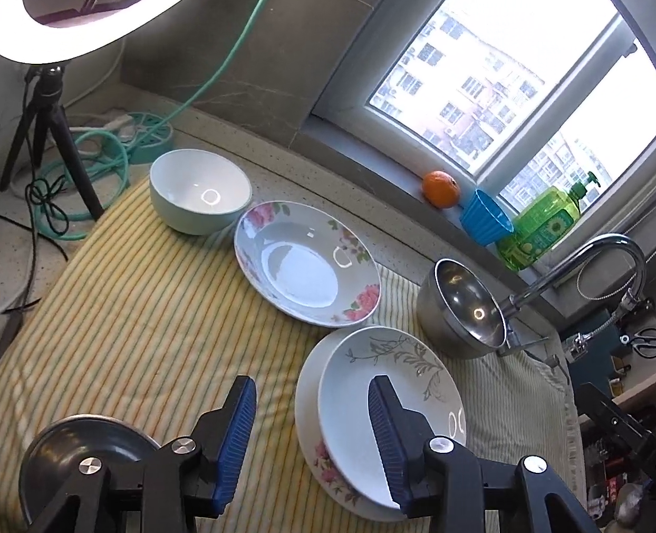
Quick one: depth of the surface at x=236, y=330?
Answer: 28.7 centimeters
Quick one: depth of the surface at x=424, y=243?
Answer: 60.3 centimeters
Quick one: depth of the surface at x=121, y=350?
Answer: 22.2 centimeters
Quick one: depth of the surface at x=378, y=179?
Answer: 54.6 centimeters
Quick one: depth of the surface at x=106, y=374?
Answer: 20.3 centimeters
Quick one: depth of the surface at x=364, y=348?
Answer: 31.8 centimeters
